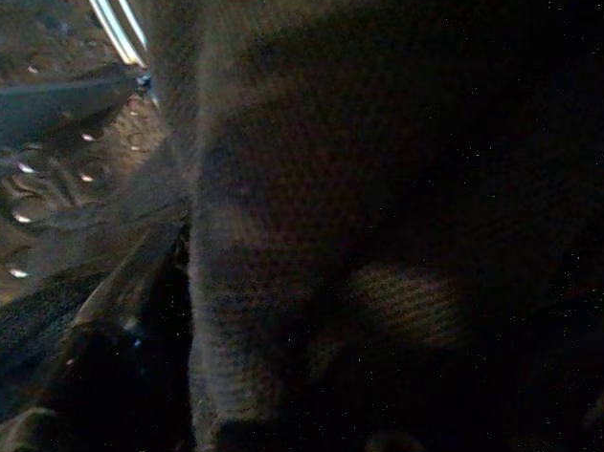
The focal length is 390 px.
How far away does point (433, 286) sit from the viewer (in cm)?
5.5

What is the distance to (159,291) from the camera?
64 mm

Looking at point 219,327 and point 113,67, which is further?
point 113,67

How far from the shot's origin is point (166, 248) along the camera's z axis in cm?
6.9

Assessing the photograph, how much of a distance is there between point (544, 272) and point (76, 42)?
0.46 meters

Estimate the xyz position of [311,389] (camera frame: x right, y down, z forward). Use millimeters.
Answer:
(1, 23, 55)

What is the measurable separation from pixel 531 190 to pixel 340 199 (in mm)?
27

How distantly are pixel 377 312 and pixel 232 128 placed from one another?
34 millimetres

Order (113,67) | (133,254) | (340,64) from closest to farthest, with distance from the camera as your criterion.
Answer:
(340,64) → (133,254) → (113,67)

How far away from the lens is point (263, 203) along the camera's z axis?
0.173 ft

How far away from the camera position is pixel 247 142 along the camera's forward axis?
0.05 metres

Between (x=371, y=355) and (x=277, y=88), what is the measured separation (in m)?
0.04

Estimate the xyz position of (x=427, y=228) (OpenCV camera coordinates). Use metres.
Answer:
(0.018, 0.000, 0.056)

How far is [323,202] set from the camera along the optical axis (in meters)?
0.05

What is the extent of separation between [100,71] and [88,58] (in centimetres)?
1.9

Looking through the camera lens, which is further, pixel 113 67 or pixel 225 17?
pixel 113 67

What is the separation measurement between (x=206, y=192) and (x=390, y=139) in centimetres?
2.7

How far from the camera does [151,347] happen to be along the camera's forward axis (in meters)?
0.06

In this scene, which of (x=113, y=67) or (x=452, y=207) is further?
(x=113, y=67)

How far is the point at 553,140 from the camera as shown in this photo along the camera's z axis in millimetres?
53

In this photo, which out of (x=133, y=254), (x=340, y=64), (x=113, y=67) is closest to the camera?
(x=340, y=64)

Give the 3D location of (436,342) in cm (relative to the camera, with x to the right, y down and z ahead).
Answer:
(2.0, 1.8, 5.8)

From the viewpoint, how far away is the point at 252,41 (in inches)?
2.03
